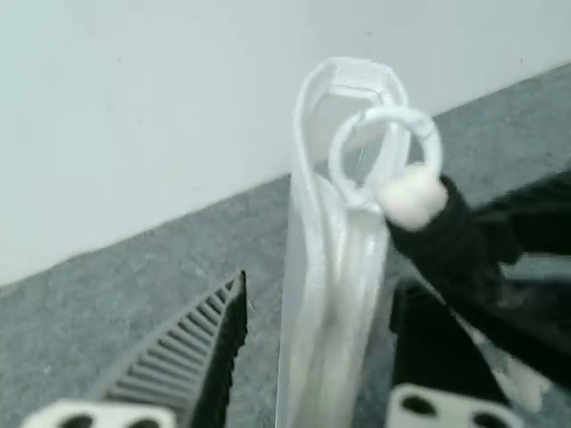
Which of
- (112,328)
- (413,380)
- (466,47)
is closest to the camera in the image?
(413,380)

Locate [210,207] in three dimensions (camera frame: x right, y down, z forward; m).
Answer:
(-0.090, -0.014, 0.482)

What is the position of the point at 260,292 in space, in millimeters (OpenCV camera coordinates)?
(-24, 69, 374)

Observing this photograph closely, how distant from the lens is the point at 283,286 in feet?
1.227

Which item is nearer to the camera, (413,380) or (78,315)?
(413,380)

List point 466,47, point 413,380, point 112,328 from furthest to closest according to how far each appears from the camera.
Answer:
point 466,47, point 112,328, point 413,380

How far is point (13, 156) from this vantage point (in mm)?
410

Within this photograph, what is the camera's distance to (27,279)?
18.41 inches

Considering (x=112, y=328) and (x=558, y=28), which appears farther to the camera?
(x=558, y=28)

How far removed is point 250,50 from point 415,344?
0.401m

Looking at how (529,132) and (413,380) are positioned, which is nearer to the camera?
(413,380)

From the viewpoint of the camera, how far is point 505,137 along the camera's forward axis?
1.501 feet

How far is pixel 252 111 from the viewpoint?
464 mm

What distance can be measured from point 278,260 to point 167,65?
22.8 cm

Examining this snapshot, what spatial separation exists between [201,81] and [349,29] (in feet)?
0.568

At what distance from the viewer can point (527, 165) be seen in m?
0.416

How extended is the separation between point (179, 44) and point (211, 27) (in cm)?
3.6

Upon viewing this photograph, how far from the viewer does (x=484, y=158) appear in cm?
43.9

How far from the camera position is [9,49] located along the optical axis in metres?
0.357

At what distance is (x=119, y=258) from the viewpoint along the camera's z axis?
0.454 metres

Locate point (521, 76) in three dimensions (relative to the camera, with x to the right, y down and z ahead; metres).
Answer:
(0.318, -0.192, 0.543)

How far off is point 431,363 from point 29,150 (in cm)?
45.1

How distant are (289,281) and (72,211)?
0.879ft
